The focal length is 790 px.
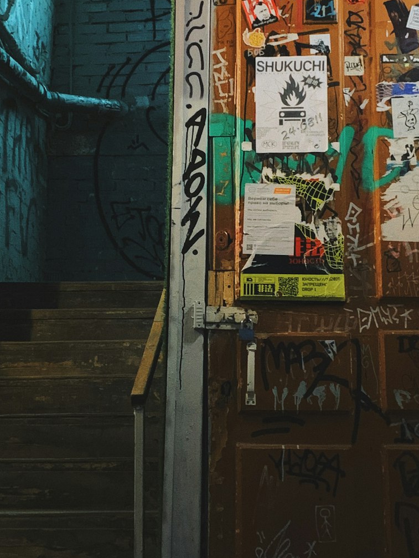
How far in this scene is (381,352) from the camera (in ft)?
11.1

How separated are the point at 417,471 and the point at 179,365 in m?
1.09

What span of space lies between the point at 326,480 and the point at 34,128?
5851 mm

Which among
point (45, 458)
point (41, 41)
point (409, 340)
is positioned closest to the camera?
point (409, 340)

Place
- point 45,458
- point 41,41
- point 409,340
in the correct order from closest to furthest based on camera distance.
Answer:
point 409,340 < point 45,458 < point 41,41

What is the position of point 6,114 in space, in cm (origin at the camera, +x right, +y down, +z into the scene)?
(-187, -151, 722)

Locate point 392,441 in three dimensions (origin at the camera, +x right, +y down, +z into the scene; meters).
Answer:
(0.76, 0.68, 3.31)

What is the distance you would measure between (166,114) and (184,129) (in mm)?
5221

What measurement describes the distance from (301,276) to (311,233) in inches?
7.8

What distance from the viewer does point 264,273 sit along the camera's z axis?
3445 millimetres

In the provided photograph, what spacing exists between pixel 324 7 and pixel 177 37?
2.25ft

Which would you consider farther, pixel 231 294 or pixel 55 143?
pixel 55 143

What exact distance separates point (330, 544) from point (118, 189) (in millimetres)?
5781

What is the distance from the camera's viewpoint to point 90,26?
8733 millimetres

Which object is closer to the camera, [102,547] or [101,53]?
[102,547]

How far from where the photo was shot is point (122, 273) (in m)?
8.29

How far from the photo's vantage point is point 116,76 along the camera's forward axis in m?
8.62

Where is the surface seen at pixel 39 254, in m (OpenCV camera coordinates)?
(-1.76, -0.25, 8.16)

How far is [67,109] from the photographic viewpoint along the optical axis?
8.23 meters

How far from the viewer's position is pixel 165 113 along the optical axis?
8551 mm

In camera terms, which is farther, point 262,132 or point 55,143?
point 55,143

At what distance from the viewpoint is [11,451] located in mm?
4536

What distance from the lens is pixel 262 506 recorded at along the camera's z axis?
10.8ft
